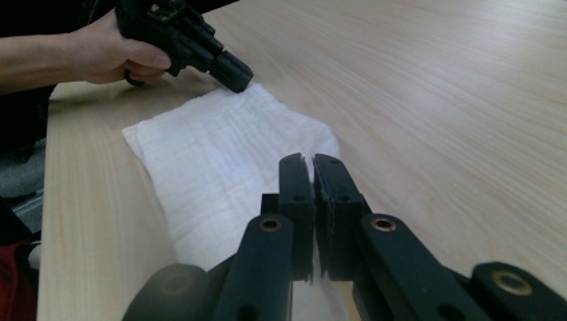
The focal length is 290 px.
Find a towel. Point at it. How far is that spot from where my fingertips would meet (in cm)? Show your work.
Where the fingertips would meet: at (306, 177), depth ~ 11.2 cm
Towel: at (221, 161), depth ~ 25.2 cm
Forward = object depth - fingertip depth = 25.2 - 11.2 = 14.0 cm
Right of the fingertips ~ -6.2 cm
Down from the fingertips ~ -0.6 cm
Distance = sqrt(forward**2 + right**2 + down**2) = sqrt(14.0**2 + (-6.2)**2 + (-0.6)**2) = 15.3 cm
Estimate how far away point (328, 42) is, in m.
0.376
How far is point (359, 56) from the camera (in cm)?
33.8
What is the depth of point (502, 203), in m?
0.186
